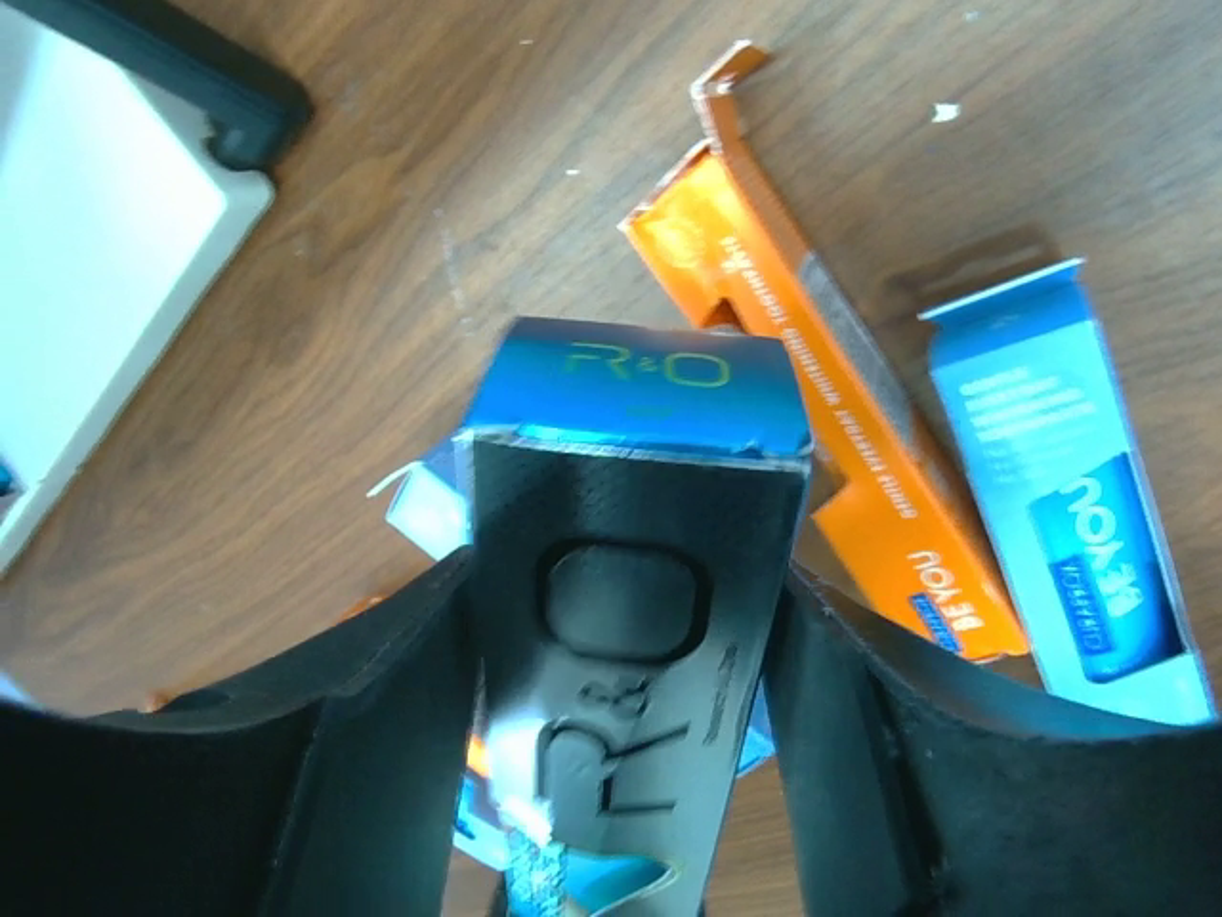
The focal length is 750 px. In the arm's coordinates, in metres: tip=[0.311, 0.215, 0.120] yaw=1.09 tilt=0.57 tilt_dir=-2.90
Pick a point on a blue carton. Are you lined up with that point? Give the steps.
Blue carton: at (1020, 363)
Spot straight below the gripper: (619, 560)
Offset right in the image ≈ 0.070 m
Offset up in the image ≈ 0.026 m
Image right, in the arm's axes = (cos(yaw), sin(yaw)) = (cos(1.09), sin(1.09)) = (0.462, 0.887)
Image up, in the arm's axes = (-sin(yaw), cos(yaw)) = (-0.887, 0.462)
Move = offset right · image right + offset up · image up = 0.070 · (0.462, 0.887) + 0.026 · (-0.887, 0.462) = (0.009, 0.074) m
Target = tip + move = (0.311, 0.215) + (0.009, 0.074) = (0.320, 0.289) m
Distance to move = √(0.009² + 0.074²) = 0.075 m
Lined up (within 0.02 m)? 0.075 ≥ 0.02, so no
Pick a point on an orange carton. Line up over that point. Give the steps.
Orange carton: at (715, 234)
Spot straight below the gripper: (619, 560)
Offset right in the image ≈ -0.004 m
Offset up in the image ≈ 0.053 m
Image right, in the arm's axes = (cos(yaw), sin(yaw)) = (cos(1.09), sin(1.09)) = (0.462, 0.887)
Image up, in the arm's axes = (-sin(yaw), cos(yaw)) = (-0.887, 0.462)
Move = offset right · image right + offset up · image up = -0.004 · (0.462, 0.887) + 0.053 · (-0.887, 0.462) = (-0.049, 0.021) m
Target = tip + move = (0.311, 0.215) + (-0.049, 0.021) = (0.262, 0.236) m
Distance to move = √((-0.049)² + 0.021²) = 0.053 m
Lined up to begin with (within 0.02 m)? 0.053 ≥ 0.02, so no
